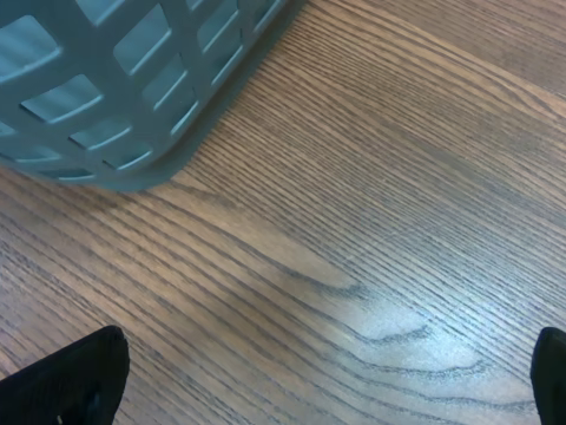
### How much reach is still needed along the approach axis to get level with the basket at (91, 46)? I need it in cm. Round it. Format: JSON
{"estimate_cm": 4}

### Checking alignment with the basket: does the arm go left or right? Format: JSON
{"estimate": "left"}

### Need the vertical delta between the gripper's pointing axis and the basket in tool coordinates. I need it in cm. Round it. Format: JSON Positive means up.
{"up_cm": 7}

